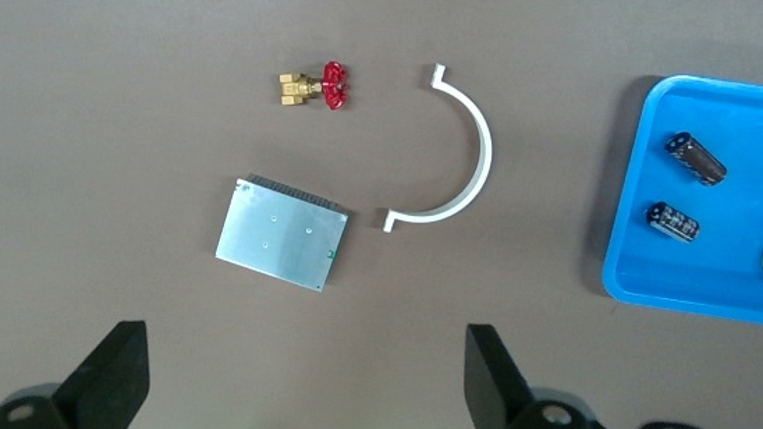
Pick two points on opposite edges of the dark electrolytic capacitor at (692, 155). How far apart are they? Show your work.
Physical size ≈ 6.9 cm
Endpoints: (673, 137), (719, 181)
Apparent size = √((719 − 673)² + (181 − 137)²) = 64 px
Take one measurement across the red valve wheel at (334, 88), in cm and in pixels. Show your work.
Physical size ≈ 5.1 cm
Endpoints: (333, 61), (335, 109)
Apparent size = √((335 − 333)² + (109 − 61)²) = 48 px
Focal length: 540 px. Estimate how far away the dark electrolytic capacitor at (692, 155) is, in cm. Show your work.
Distance = focal length × physical size ÷ apparent size = 540 × 6.9 ÷ 64 = 58.2 cm
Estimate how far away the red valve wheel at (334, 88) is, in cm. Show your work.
Distance = focal length × physical size ÷ apparent size = 540 × 5.1 ÷ 48 = 57.4 cm
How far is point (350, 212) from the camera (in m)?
0.644
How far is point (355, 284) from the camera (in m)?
0.660
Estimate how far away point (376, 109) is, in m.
0.620
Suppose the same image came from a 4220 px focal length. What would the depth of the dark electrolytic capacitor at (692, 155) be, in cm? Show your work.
Distance = focal length × physical size ÷ apparent size = 4220 × 6.9 ÷ 64 = 455.0 cm
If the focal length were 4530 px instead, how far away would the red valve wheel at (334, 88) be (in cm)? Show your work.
Distance = focal length × physical size ÷ apparent size = 4530 × 5.1 ÷ 48 = 481.3 cm
